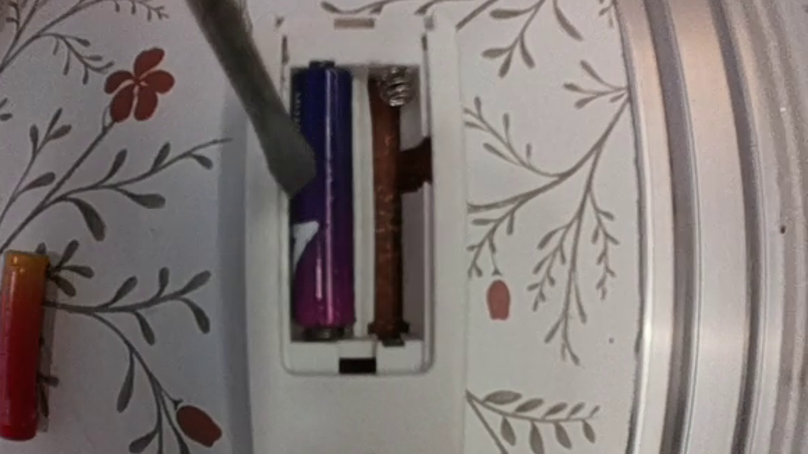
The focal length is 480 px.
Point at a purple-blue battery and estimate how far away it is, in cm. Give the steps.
Pixel: (323, 301)
Opposite edges: (320, 61), (323, 338)
Span in the image = √((323 − 320)² + (338 − 61)²) = 277 px
Physical span ≈ 4.6 cm
Depth = focal length × physical span / span in the image = 480 × 4.6 / 277 = 8.0 cm
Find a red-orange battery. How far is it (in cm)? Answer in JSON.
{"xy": [22, 284], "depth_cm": 8.6}
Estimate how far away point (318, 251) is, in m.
0.073
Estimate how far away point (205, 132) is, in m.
0.097
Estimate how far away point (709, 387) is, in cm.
10.2
